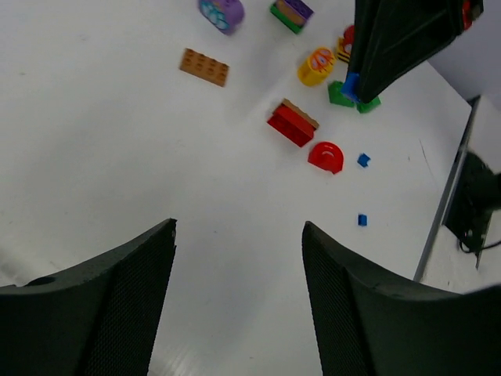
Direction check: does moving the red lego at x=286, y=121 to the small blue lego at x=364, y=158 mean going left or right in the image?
right
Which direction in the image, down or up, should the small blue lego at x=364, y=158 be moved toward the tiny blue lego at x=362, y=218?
down
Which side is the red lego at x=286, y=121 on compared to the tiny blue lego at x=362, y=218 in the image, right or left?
left
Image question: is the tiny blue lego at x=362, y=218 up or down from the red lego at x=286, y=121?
down
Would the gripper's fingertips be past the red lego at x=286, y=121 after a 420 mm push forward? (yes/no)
yes
